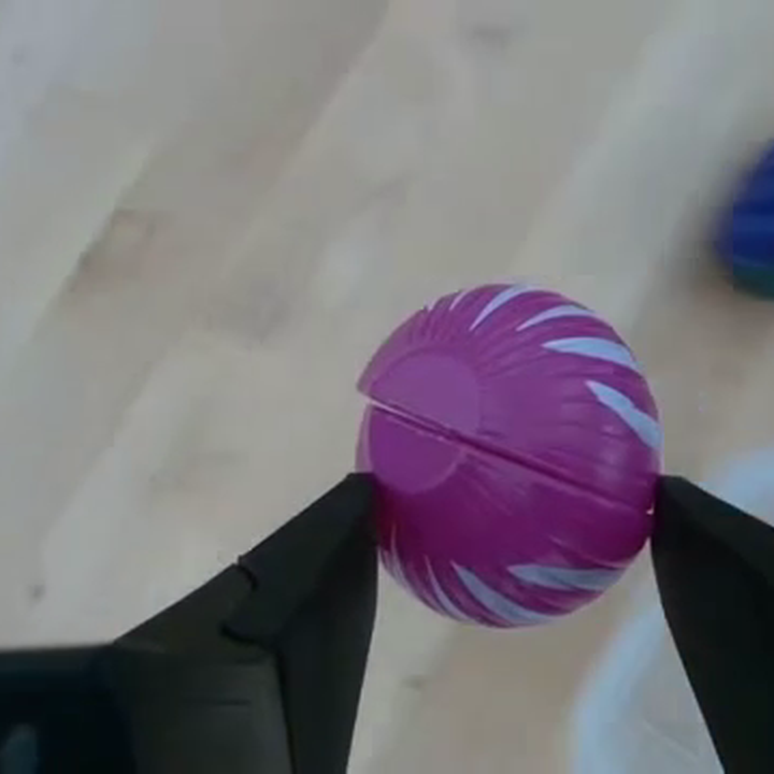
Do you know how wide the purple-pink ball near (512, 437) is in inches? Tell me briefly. To fit around the purple-pink ball near (512, 437), the fingers should spread 1.7 in.
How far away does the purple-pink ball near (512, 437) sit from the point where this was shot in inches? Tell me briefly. The distance from the camera to the purple-pink ball near (512, 437) is 3.8 in.
